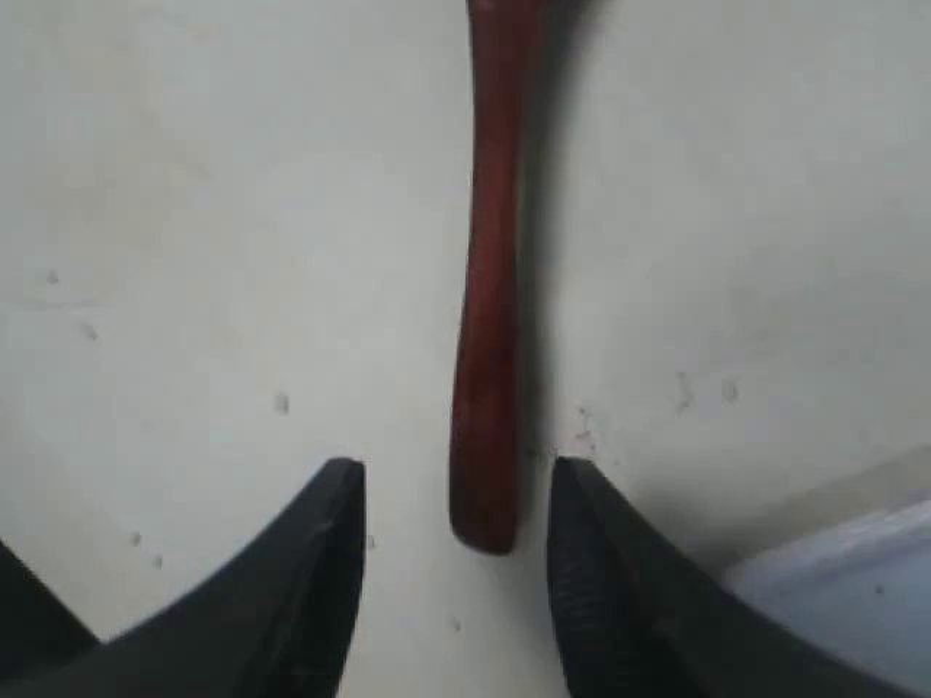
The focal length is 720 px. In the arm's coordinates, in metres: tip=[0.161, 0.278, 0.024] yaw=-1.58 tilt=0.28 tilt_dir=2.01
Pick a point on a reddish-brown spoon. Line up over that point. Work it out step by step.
Reddish-brown spoon: at (505, 25)
Going straight down, the gripper lands at: (494, 416)
Gap right in the picture: about -0.003 m
Gap up in the picture: about 0.073 m
Picture right, in the arm's axes = (cos(yaw), sin(yaw)) = (cos(-1.58), sin(-1.58)) = (-0.009, -1.000)
Picture up, in the arm's axes = (-sin(yaw), cos(yaw)) = (1.000, -0.009)
Move = gap right * picture right + gap up * picture up = -0.003 * (-0.009, -1.000) + 0.073 * (1.000, -0.009) = (0.073, 0.002) m
New position = tip + move = (0.161, 0.278) + (0.073, 0.002) = (0.234, 0.280) m
Distance to move = sqrt(0.073^2 + 0.002^2) = 0.073 m
Lined up before moving (within 0.02 m)? 0.073 >= 0.02, so no
